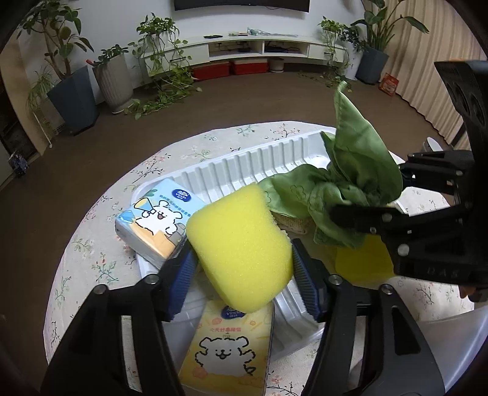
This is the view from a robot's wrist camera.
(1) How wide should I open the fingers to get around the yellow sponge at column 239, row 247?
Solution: 0.051 m
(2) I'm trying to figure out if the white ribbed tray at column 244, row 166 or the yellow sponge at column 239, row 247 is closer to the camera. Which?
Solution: the yellow sponge
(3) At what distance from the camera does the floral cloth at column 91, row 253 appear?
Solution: 0.160 m
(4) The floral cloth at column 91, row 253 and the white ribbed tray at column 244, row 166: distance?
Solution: 0.212 m
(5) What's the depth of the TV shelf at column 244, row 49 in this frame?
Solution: 1.427 m
